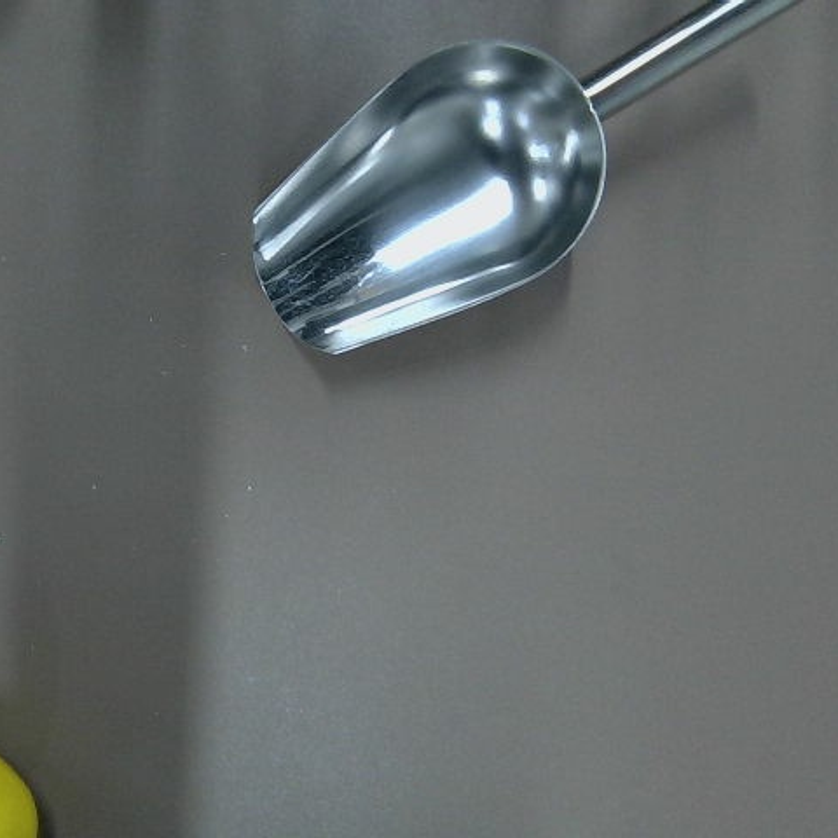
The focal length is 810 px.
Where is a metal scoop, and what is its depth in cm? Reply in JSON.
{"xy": [458, 187], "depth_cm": 33.6}
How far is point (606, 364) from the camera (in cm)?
36.2
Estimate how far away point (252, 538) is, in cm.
37.0
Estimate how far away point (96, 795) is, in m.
0.375
